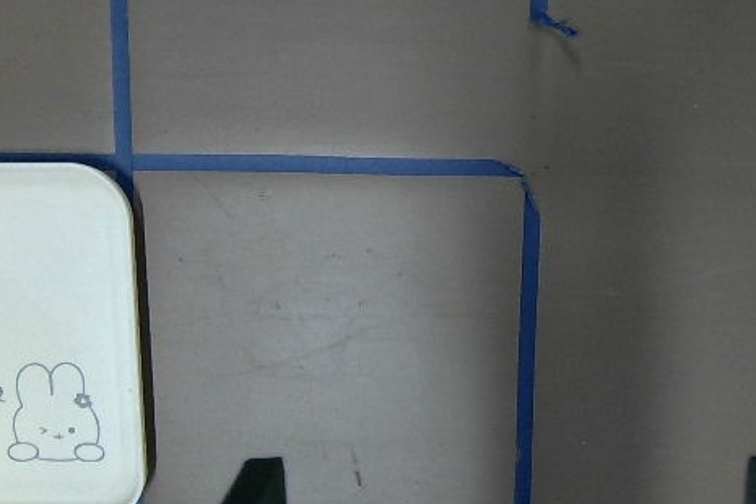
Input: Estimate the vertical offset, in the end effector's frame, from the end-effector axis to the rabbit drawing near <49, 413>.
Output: Move 4.2 inches down.
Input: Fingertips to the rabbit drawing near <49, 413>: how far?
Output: It measures 16.1 inches.
